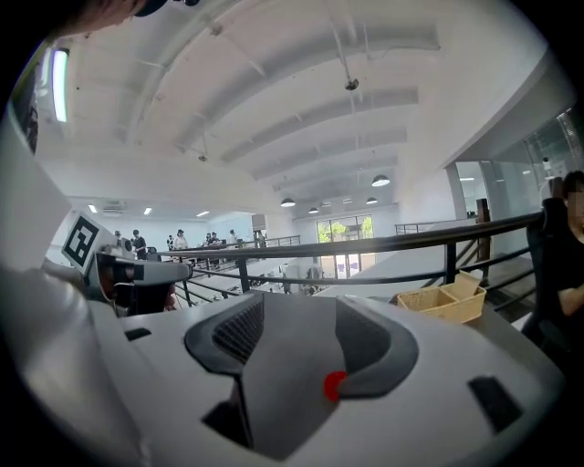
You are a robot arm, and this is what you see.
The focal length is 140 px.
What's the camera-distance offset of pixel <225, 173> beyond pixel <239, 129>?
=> 1.41 m
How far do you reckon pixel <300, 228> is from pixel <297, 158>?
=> 3.31 m
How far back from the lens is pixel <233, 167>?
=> 4.54 m
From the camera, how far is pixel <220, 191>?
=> 4.06 m
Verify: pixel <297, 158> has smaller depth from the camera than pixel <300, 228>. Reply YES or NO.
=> YES
